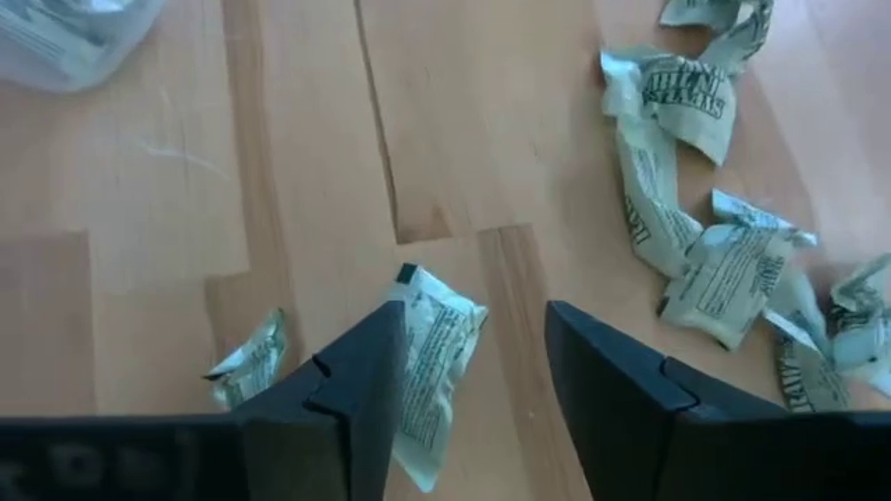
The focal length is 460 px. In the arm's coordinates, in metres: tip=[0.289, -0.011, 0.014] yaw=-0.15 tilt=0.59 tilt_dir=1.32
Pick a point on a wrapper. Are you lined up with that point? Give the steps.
Wrapper: pixel (428, 369)
Spot straight below the gripper: (474, 330)
Gap right in the picture ≈ -0.014 m
Gap up in the picture ≈ -0.010 m
Picture right, in the arm's axes = (cos(yaw), sin(yaw)) = (cos(-0.15), sin(-0.15)) = (0.989, -0.149)
Picture up, in the arm's axes = (-sin(yaw), cos(yaw)) = (0.149, 0.989)
Move = gap right × picture right + gap up × picture up = -0.014 × (0.989, -0.149) + (-0.010) × (0.149, 0.989) = (-0.015, -0.008) m
New position = tip + move = (0.289, -0.011) + (-0.015, -0.008) = (0.274, -0.019) m
Distance to move = √((-0.015)² + (-0.008)²) = 0.017 m
Lined up (within 0.02 m)? 0.017 < 0.02, so yes
